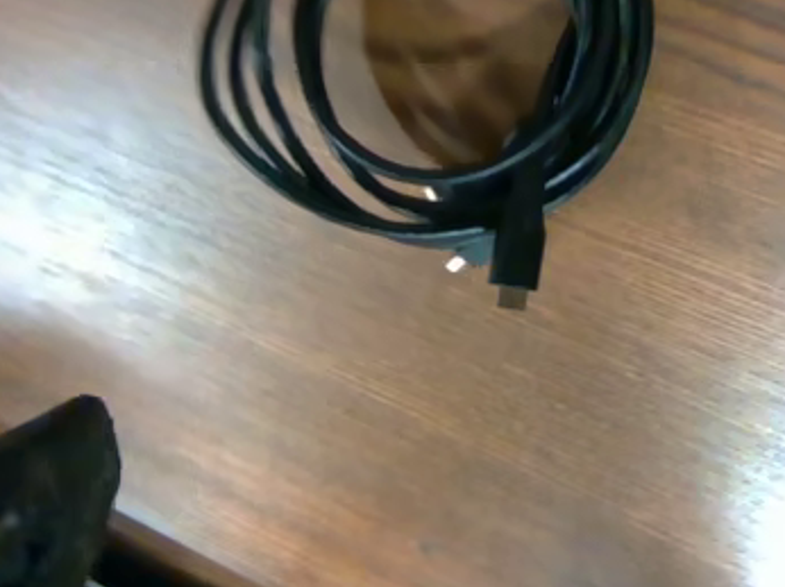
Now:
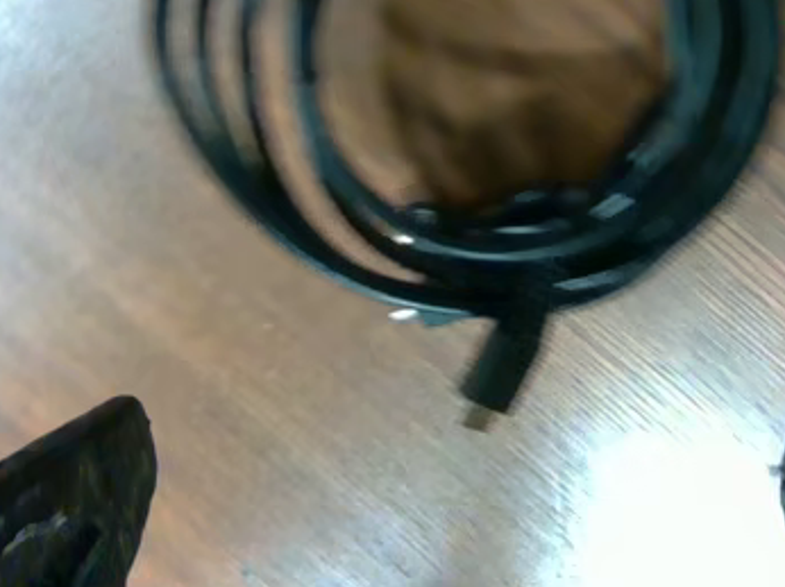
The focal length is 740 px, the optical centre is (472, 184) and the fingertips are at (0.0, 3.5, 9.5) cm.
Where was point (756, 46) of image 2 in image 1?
out of view
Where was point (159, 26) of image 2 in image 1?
[208, 101]
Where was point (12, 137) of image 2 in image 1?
[152, 243]
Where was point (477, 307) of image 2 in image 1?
[487, 222]
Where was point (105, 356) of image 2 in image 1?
[262, 393]
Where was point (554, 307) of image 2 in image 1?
[548, 204]
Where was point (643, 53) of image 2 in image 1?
[551, 0]
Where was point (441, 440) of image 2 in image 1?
[530, 370]
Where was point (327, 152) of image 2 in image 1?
[340, 143]
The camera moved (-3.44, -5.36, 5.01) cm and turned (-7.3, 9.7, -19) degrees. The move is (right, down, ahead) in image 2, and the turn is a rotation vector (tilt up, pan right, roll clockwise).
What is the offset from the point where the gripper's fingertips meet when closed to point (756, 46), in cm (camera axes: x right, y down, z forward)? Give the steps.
Match in image 1: out of view, so can't triangulate
Estimated depth: about 16.8 cm
Right of the camera = (x - centre x) * depth / focal length = (756 - 472) * 16.8 / 740 = 6.4 cm
Down from the camera = (y - centre y) * depth / focal length = (46 - 184) * 16.8 / 740 = -3.1 cm
Offset = (right, down, depth) - fingertips = (6.4, -3.1, 16.8) - (0.0, 3.5, 9.5) = (6.4, -6.6, 7.3) cm
Between the fingers? no
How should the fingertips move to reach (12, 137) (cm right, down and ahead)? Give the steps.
Match in image 1: (152, 243)
Lens distortion: small
Without the rotation = (152, 243) rotated by (7.3, -9.7, 19) degrees = (3, 11)
Disparity in y = 11 - 137 = -126 px
Pixels from centre = 11 - 184 = -173 px
Depth = (focal length * move down - pixels from centre * move ahead) / disparity = (740 * (-5.36) - (-173) * 5.01) / (-126) = (-3966.4 - (-866.73)) / (-126) = -3099.67 / (-126) = 24.6 cm
Right of the camera: about -15.5 cm
Down from the camera: about -1.6 cm
Offset = (right, down, depth) - fingertips = (-15.5, -1.6, 24.6) - (0.0, 3.5, 9.5) = (-15.5, -5.1, 15.1) cm
Between the fingers? no
